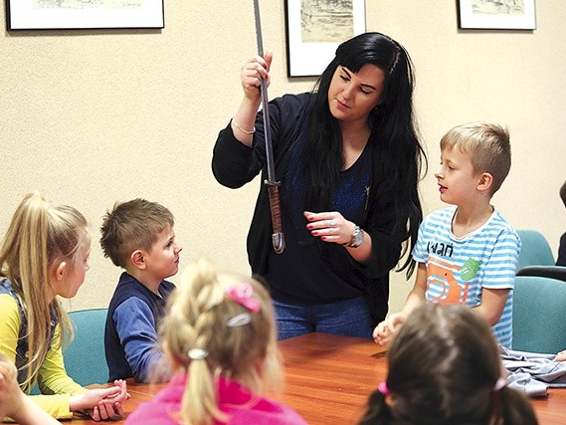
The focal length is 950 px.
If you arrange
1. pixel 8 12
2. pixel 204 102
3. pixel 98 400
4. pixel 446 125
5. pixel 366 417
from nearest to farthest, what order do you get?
pixel 366 417, pixel 98 400, pixel 8 12, pixel 204 102, pixel 446 125

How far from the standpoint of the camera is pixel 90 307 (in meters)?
3.51

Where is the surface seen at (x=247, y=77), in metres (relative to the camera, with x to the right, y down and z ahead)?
(-0.10, -0.37, 2.58)

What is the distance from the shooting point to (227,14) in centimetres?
390

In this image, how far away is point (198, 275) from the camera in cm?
145

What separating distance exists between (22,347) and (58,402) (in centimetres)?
23

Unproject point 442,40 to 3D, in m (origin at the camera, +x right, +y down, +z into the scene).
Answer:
(0.83, -0.90, 4.99)

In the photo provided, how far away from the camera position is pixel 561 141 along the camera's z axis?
5879 millimetres

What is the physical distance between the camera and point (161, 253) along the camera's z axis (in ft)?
8.59

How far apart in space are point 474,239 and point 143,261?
910 millimetres

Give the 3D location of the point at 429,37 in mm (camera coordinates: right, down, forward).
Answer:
(754, -903, 4913)

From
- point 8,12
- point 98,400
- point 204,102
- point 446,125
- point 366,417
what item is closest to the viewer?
point 366,417

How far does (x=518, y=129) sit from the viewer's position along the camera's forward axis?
5.55 m

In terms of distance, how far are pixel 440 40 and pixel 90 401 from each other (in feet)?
11.4

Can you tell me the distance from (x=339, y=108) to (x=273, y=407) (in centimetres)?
139

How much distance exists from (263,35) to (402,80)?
143 cm

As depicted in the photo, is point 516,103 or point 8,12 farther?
point 516,103

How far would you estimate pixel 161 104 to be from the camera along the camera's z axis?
12.2ft

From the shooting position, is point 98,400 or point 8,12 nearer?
point 98,400

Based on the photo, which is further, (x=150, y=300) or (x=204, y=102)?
(x=204, y=102)

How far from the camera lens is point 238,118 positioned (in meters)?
2.64

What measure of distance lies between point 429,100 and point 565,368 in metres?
2.98

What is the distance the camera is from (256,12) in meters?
2.59
